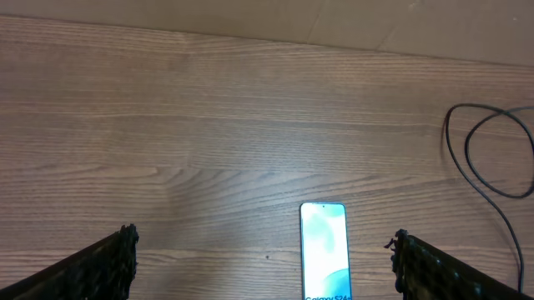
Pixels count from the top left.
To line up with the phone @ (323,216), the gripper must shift right.
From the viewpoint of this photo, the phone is 43.8cm away.
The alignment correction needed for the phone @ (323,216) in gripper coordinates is 9.0cm to the right and 21.6cm down.
